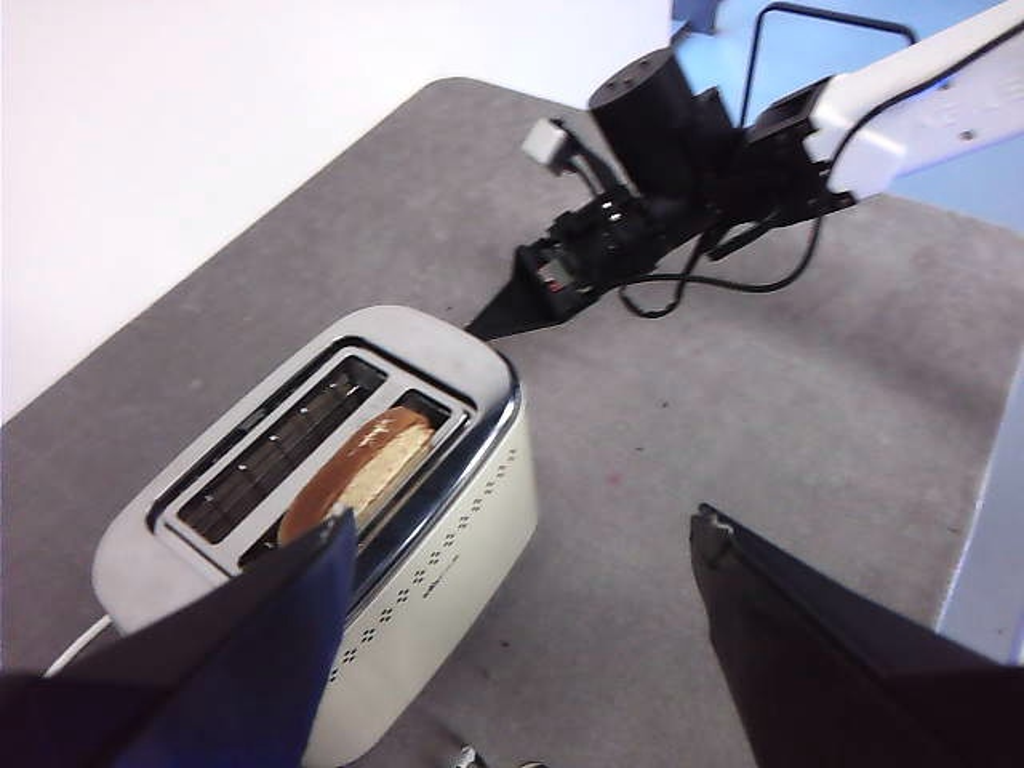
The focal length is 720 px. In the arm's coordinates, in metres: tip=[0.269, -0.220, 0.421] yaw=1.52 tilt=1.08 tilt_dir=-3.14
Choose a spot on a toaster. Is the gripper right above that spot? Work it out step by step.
Toaster: pixel (434, 560)
Going straight down, the gripper lands: below the picture
Error right in the picture ≈ -0.081 m
Error up in the picture ≈ 0.132 m
Picture right, in the arm's axes = (cos(yaw), sin(yaw)) = (cos(1.52), sin(1.52)) = (0.051, 0.999)
Picture up, in the arm's axes = (-sin(yaw), cos(yaw)) = (-0.999, 0.051)
Move = error right · picture right + error up · picture up = -0.081 · (0.051, 0.999) + 0.132 · (-0.999, 0.051) = (-0.136, -0.074) m
Target = tip + move = (0.269, -0.220) + (-0.136, -0.074) = (0.133, -0.294) m
Length of the move = √((-0.136)² + (-0.074)²) = 0.155 m
Lined up (within 0.02 m)? 0.155 ≥ 0.02, so no
